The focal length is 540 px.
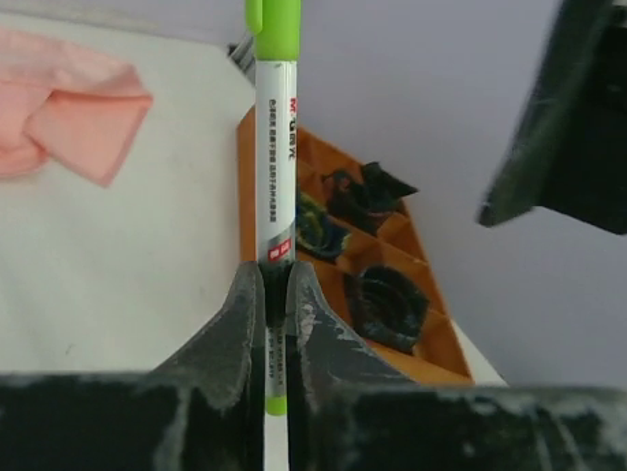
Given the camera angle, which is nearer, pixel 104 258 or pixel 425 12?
pixel 104 258

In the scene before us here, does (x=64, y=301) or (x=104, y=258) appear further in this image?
(x=104, y=258)

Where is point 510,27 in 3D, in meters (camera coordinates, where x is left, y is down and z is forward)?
(-0.264, -0.280, 0.712)

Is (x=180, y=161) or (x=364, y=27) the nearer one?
(x=180, y=161)

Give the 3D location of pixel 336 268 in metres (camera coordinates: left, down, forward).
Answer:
(-0.023, 0.033, 0.555)

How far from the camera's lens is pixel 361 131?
84.5 cm

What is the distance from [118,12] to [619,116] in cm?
63.3

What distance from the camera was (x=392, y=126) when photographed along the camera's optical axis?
0.82 metres

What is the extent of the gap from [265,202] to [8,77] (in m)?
0.42

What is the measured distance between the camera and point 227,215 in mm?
579

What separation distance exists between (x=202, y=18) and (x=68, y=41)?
0.939 feet

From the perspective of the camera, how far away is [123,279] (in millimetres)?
431

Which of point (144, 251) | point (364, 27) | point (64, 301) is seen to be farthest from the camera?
point (364, 27)

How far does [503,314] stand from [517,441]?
0.81 meters

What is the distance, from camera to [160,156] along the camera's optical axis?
0.57 metres

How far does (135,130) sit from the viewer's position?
0.57 m

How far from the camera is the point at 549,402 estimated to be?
3.5cm

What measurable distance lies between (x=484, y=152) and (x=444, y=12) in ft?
0.68

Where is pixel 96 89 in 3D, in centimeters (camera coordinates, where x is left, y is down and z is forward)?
(22.4, -15.1, 52.9)

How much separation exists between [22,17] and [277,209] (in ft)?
1.92

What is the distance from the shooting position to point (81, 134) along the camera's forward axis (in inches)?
19.81

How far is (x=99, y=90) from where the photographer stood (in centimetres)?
53.2

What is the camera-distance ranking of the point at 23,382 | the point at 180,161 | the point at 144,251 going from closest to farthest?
1. the point at 23,382
2. the point at 144,251
3. the point at 180,161
